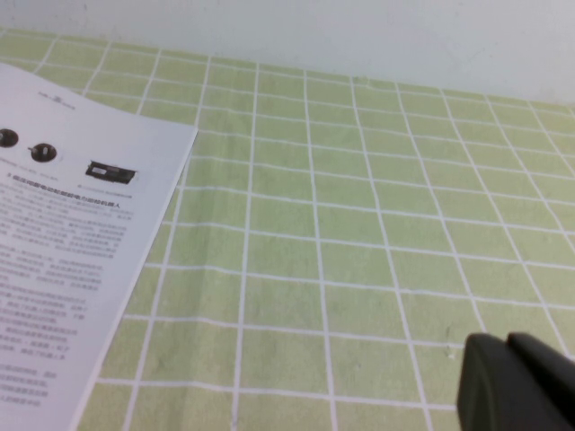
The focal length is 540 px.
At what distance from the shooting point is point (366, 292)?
0.338 m

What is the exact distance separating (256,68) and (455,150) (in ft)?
0.689

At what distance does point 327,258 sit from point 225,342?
9.7cm

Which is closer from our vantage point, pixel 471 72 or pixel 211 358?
pixel 211 358

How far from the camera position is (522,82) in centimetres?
58.0

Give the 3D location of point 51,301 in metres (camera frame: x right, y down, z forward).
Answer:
(-0.124, 0.039, 0.292)

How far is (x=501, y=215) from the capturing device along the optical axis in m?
0.426

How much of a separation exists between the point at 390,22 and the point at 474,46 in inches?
3.60

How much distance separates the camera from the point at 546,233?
16.45 inches

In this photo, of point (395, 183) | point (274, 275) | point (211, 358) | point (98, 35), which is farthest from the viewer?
point (98, 35)

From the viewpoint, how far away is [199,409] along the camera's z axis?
260 mm

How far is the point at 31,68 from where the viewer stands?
476 mm

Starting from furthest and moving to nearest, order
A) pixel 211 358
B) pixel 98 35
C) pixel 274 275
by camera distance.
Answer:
pixel 98 35 > pixel 274 275 > pixel 211 358

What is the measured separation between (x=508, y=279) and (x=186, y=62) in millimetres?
354

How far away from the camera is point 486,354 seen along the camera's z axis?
10.4 cm

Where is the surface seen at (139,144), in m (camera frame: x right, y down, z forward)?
(-0.111, -0.063, 0.416)

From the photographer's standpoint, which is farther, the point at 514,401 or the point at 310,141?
the point at 310,141

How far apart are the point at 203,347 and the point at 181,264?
0.062 meters

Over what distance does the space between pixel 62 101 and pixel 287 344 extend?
284 mm

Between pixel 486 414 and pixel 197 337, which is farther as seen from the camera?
pixel 197 337

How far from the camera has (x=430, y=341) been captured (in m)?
0.317

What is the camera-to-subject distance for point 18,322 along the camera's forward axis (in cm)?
27.9

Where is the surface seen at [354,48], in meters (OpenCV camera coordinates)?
(0.069, -0.180, 0.548)
